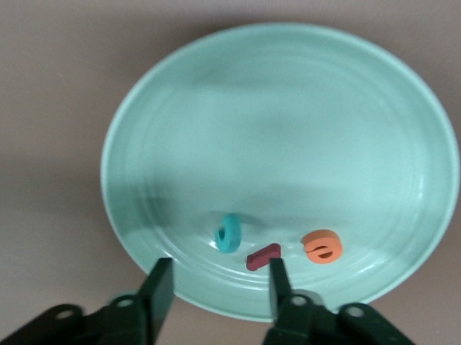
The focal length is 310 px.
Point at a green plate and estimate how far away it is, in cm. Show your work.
Pixel: (318, 105)
Edges: (104, 201), (455, 138)
Size in the image = √((455 - 104)² + (201 - 138)²) = 357 px
Actual size ≈ 19.1 cm
Depth = focal length · actual size / size in the image = 310 · 19.1 / 357 = 16.6 cm
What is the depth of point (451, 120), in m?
0.175
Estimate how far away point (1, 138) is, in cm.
19.9
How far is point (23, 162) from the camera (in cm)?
20.6
